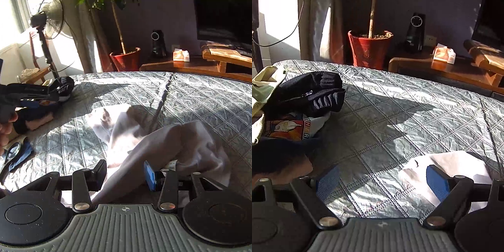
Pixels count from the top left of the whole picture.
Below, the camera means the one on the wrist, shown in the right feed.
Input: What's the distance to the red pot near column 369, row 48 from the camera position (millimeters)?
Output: 890 millimeters
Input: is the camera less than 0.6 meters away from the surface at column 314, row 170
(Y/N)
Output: Y
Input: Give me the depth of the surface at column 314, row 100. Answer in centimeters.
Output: 31.2 centimeters
